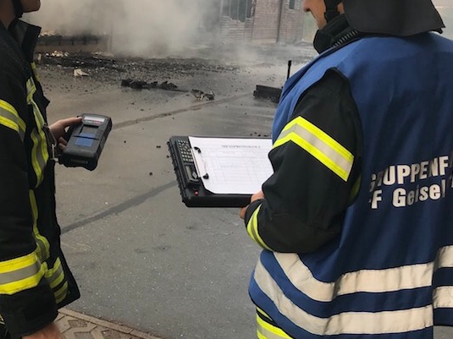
measured depth of pixel 416,62 ... 2.00 m
distance from the black clipboard case at 195,182 to pixel 337,301 ... 0.53 m
the black clipboard case camera distance ... 2.34 m
pixel 308,118 depth (from camera) ... 1.98 m
